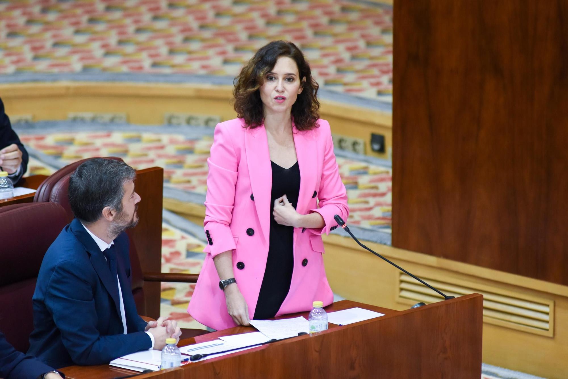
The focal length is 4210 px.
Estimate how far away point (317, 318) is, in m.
12.776
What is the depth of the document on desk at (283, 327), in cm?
1282.6
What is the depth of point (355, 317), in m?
12.962
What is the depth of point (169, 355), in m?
12.483
